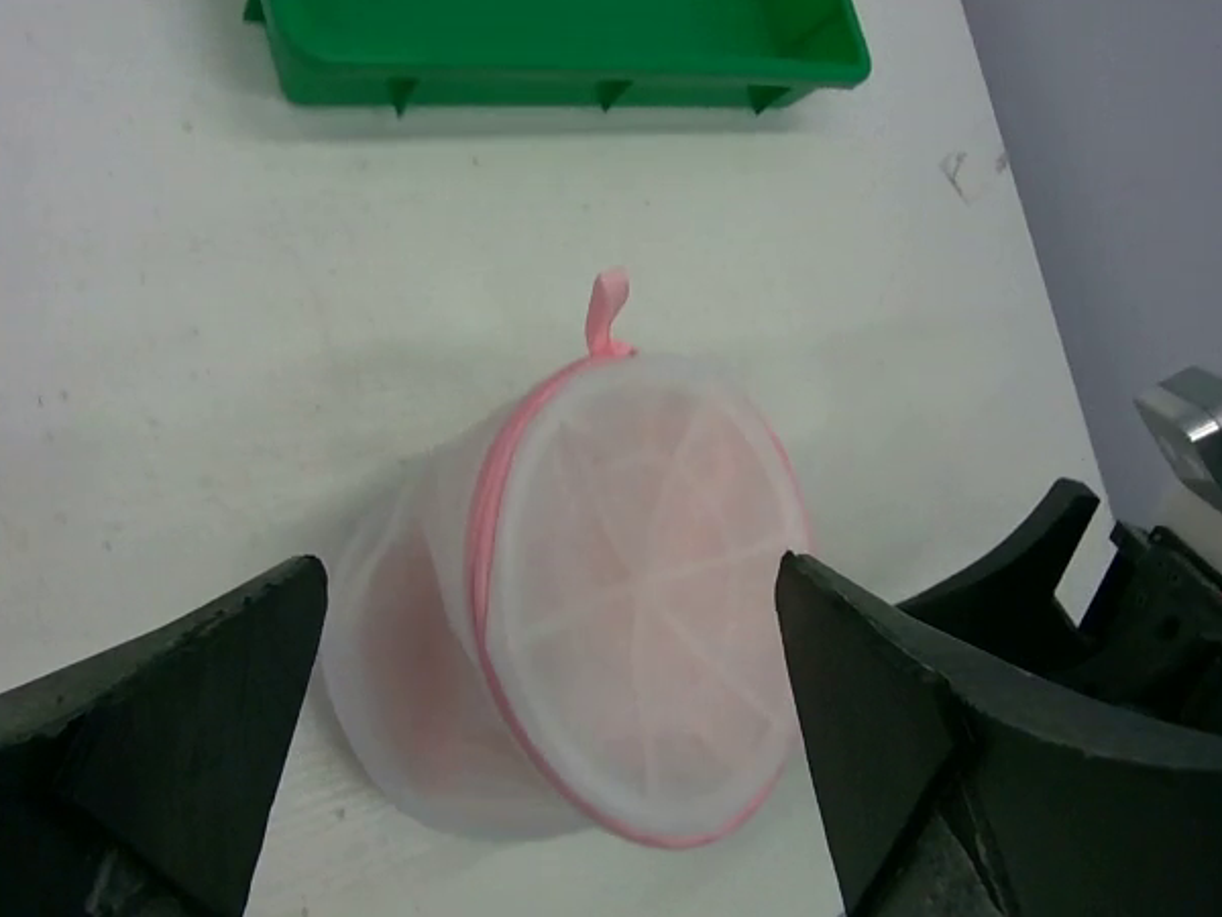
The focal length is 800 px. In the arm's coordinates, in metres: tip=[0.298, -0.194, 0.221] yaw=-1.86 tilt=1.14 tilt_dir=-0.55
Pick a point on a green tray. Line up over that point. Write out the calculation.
Green tray: pixel (377, 21)
Spot straight below the gripper: (323, 593)
Gap right in the picture ≈ 0.004 m
Gap up in the picture ≈ 0.282 m
Picture right, in the arm's axes = (cos(yaw), sin(yaw)) = (cos(-1.86), sin(-1.86)) = (-0.285, -0.958)
Picture up, in the arm's axes = (-sin(yaw), cos(yaw)) = (0.958, -0.285)
Move = gap right × picture right + gap up × picture up = 0.004 × (-0.285, -0.958) + 0.282 × (0.958, -0.285) = (0.269, -0.084) m
Goal = tip + move = (0.298, -0.194) + (0.269, -0.084) = (0.567, -0.278) m
Distance to move = √(0.269² + (-0.084)²) = 0.282 m
Lined up before the move (within 0.02 m)? 0.282 ≥ 0.02, so no
